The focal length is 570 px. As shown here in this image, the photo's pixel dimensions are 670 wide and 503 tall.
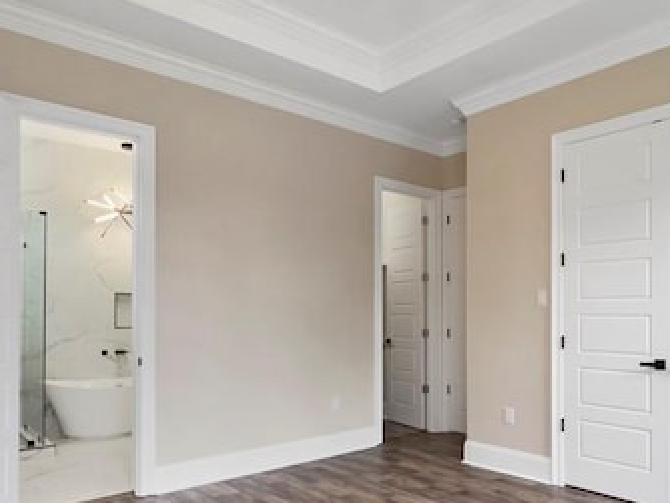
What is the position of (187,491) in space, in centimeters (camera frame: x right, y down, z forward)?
(-97, 165, 422)

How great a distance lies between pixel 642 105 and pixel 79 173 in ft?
18.5

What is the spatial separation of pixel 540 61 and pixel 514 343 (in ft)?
7.08

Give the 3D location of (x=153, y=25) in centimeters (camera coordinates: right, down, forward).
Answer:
(-112, -146, 384)

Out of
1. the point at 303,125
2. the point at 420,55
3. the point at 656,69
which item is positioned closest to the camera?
the point at 656,69

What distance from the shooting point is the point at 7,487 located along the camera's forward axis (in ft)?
11.9

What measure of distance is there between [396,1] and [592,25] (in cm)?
130

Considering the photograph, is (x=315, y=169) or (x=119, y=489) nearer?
(x=119, y=489)

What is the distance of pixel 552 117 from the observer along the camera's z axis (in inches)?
161

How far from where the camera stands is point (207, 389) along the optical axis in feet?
14.6

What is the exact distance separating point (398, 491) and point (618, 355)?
1.79 m

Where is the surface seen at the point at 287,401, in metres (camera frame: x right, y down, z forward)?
(-0.34, 1.23, 4.87)

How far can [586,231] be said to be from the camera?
12.5ft

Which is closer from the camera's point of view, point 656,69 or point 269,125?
point 656,69

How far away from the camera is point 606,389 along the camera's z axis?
3668mm

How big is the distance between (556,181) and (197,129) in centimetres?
274

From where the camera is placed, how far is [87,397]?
600 centimetres

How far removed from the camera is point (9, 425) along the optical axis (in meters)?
3.66

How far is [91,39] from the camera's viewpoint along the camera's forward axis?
4.02 metres

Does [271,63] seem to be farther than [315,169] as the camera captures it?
No

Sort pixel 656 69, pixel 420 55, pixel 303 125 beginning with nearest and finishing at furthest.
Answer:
1. pixel 656 69
2. pixel 420 55
3. pixel 303 125

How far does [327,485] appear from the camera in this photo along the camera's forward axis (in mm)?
4228

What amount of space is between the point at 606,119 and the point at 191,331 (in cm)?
335
